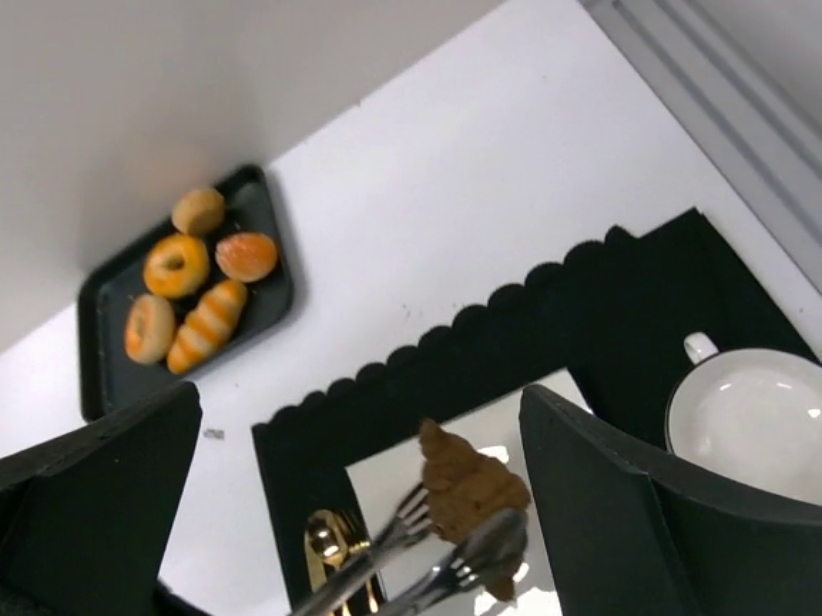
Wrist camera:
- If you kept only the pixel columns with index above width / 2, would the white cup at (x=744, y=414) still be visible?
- yes
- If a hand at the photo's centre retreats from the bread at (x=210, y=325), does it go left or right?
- right
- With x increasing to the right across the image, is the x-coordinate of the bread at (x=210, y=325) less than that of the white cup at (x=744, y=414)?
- yes
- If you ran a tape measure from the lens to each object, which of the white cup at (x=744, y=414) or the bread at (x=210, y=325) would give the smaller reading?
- the white cup
